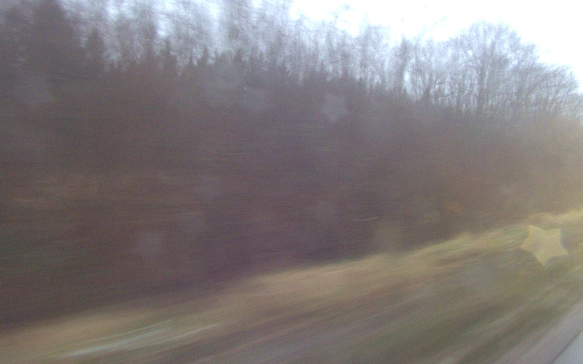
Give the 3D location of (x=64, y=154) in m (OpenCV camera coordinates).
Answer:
(-4.46, -0.52, 7.50)

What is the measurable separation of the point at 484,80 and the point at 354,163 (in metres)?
32.7

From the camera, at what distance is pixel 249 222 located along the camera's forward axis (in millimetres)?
7716

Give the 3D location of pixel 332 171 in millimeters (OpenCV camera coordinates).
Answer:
(1012, -261, 9781)

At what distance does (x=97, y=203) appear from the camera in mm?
5431

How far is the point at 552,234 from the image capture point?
10.8 meters

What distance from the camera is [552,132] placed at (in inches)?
1184

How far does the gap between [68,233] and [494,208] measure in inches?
564

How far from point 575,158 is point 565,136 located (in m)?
3.35

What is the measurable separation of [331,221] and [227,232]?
105 inches

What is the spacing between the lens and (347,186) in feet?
36.9

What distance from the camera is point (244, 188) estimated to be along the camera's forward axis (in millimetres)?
8087

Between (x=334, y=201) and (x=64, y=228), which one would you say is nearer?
(x=64, y=228)

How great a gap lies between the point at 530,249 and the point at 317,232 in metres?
4.53

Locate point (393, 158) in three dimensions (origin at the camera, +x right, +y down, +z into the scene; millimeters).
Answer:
(2674, -593, 10340)

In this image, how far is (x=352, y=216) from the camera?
9.47m

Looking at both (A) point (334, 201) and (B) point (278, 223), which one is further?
(A) point (334, 201)

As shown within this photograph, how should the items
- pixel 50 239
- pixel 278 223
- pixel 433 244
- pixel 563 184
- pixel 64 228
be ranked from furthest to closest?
1. pixel 563 184
2. pixel 433 244
3. pixel 278 223
4. pixel 64 228
5. pixel 50 239

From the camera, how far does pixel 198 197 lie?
343 inches

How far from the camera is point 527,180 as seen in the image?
21778mm

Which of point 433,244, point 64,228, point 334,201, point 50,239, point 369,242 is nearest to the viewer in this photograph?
point 50,239

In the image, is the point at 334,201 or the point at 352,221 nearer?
the point at 334,201

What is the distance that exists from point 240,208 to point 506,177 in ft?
52.7
